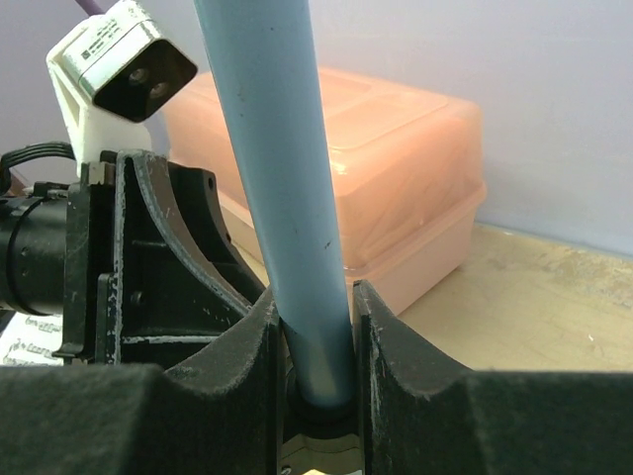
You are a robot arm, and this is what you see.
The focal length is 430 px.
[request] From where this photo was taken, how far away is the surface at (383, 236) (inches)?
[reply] Roughly 15.0 inches
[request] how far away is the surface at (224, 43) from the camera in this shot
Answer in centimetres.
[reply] Roughly 7.3 centimetres
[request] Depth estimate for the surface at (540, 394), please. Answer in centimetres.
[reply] Roughly 3.2 centimetres
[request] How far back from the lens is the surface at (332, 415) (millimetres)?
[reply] Roughly 118 millimetres
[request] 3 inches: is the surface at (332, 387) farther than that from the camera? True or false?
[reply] True
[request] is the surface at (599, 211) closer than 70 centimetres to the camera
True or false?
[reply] True
